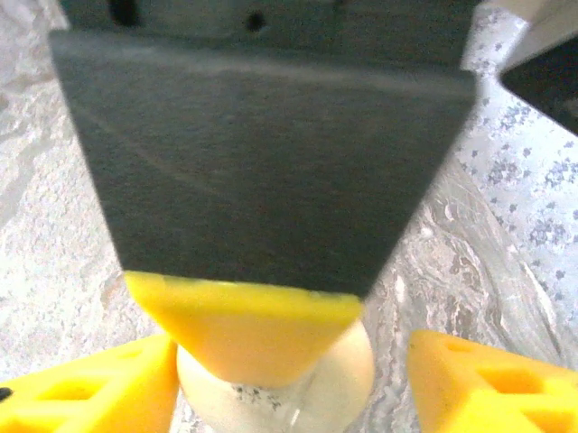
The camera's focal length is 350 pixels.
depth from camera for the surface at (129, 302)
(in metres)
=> around 0.265 metres
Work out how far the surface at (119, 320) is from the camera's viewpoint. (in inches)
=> around 10.0 inches
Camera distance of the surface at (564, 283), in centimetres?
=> around 46.6 centimetres
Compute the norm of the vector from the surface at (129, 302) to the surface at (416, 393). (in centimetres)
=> around 23.4 centimetres
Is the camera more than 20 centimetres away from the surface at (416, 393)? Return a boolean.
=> false
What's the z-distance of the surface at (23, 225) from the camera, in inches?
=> around 10.5 inches
